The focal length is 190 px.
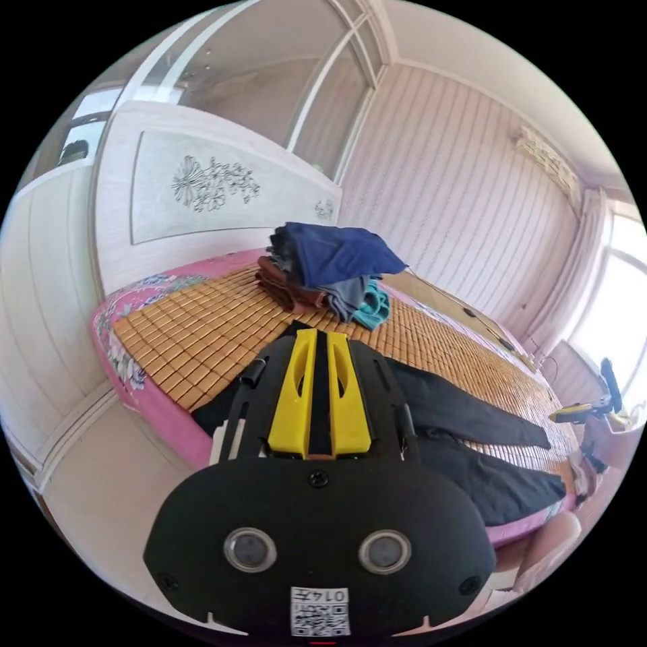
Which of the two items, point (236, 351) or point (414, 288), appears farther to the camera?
point (414, 288)

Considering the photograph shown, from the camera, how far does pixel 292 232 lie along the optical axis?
60.1 cm

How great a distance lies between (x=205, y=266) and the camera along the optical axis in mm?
796

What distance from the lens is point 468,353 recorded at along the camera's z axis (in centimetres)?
92.1

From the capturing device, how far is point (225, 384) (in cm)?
37.3

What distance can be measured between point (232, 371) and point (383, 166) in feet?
9.815

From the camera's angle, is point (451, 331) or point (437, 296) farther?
point (437, 296)

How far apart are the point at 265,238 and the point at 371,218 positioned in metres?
1.821

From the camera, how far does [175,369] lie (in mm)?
350

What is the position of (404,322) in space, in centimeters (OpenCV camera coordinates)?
(41.5, -4.3, 95.4)

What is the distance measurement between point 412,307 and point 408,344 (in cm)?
56.2

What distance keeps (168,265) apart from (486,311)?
3.638 meters

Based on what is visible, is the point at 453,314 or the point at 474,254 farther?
the point at 474,254

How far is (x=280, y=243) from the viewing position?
0.662 meters

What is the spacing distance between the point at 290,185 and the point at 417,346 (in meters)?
1.475

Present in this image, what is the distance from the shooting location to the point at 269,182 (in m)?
1.014

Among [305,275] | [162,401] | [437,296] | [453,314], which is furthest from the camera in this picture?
[437,296]

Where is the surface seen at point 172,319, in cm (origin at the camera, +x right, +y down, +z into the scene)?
(-46.1, -3.2, 45.9)

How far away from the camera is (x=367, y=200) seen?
89.70 inches

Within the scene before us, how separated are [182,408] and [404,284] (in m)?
1.881

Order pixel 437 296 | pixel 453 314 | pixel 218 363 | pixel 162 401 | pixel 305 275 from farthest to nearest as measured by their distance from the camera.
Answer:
pixel 437 296 > pixel 453 314 > pixel 305 275 > pixel 218 363 > pixel 162 401

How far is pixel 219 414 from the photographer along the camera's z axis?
0.299 metres

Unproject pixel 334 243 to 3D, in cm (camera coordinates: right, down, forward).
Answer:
(2.8, -29.3, 60.3)
